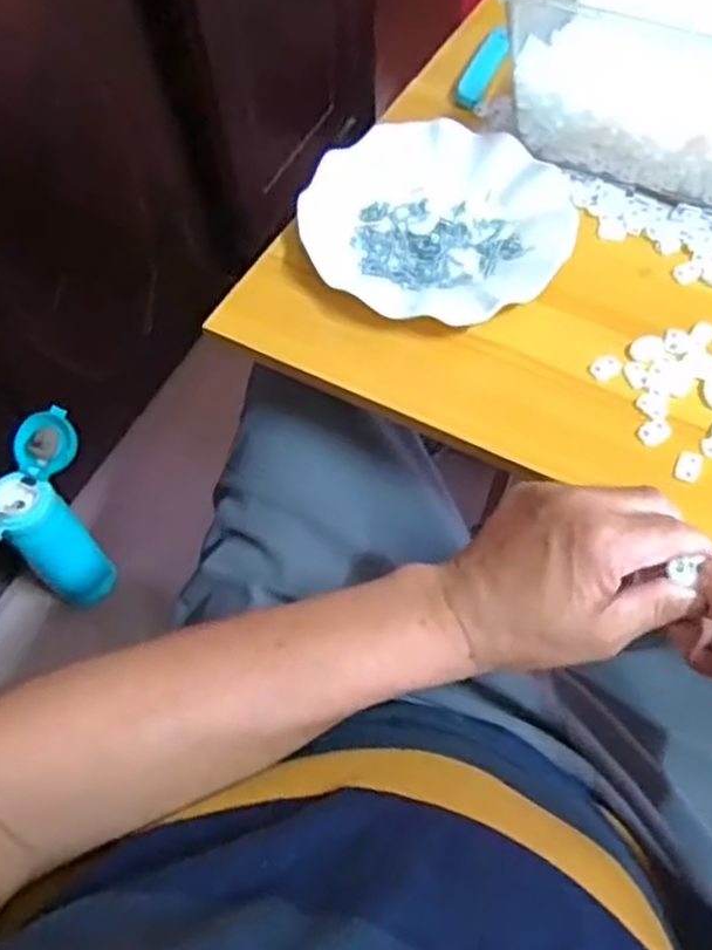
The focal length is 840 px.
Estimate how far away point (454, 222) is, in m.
0.57
